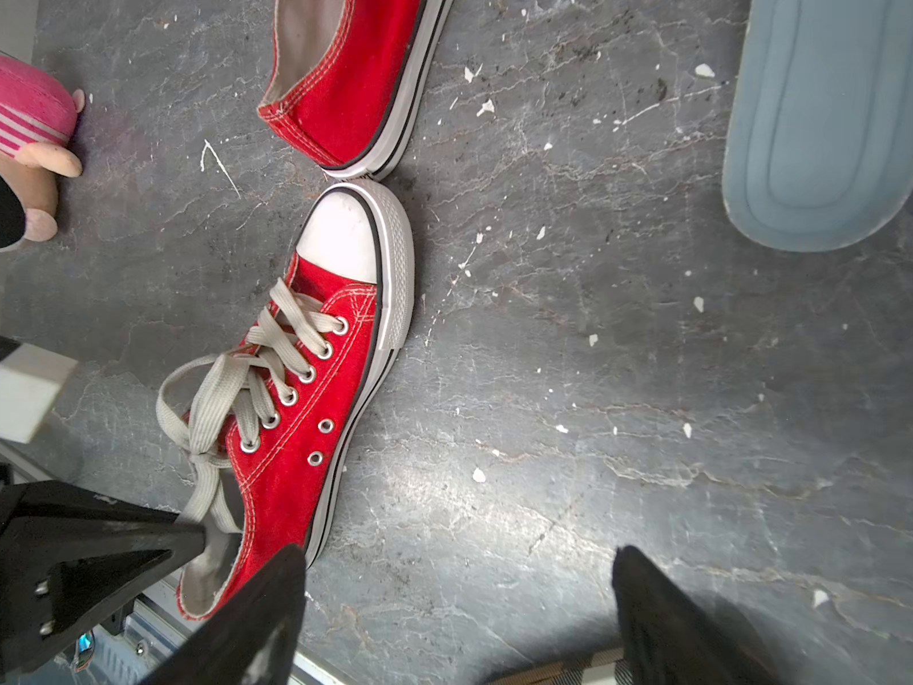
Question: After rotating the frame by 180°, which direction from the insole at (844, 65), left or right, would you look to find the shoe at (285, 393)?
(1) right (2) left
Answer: (1) right

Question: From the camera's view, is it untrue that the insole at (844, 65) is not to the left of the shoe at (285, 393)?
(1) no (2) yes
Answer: (1) no

